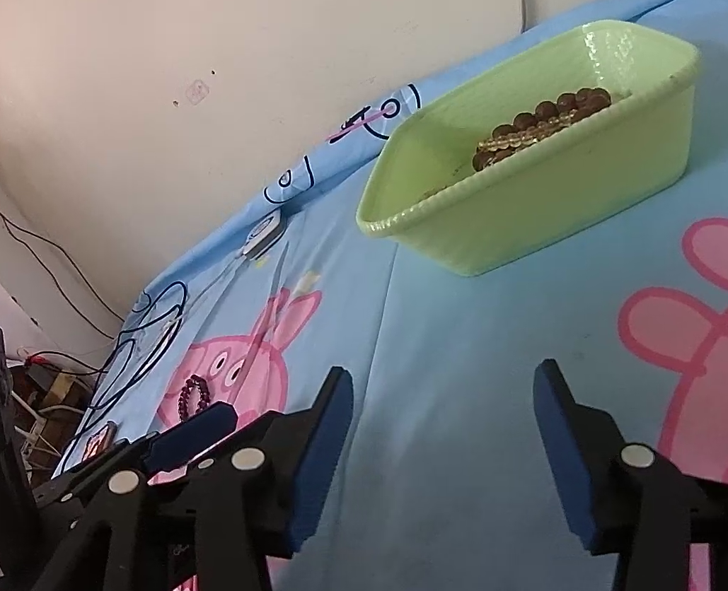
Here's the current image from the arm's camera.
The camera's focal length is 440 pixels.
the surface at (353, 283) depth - 28.7cm
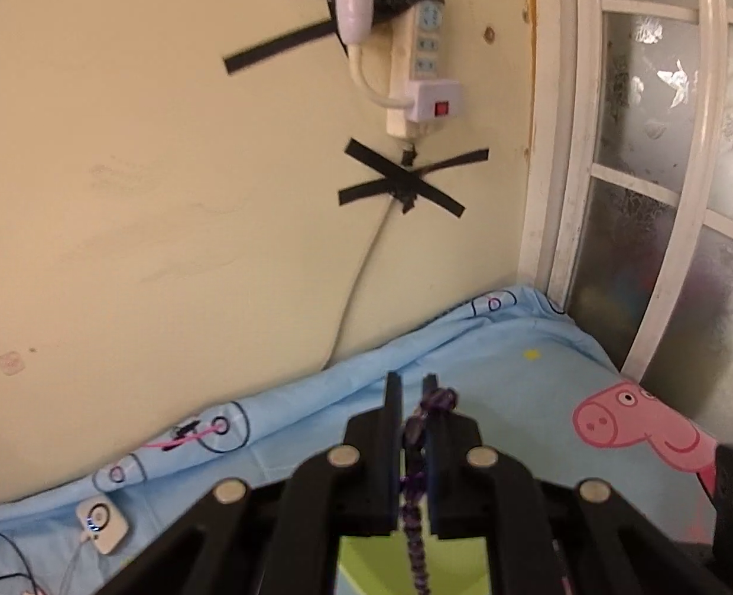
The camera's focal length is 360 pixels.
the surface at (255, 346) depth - 40.7cm
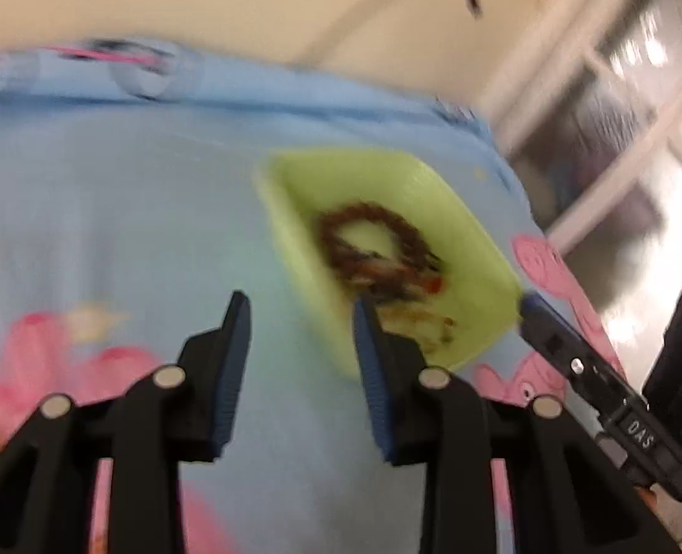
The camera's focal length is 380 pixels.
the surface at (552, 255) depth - 47.0cm
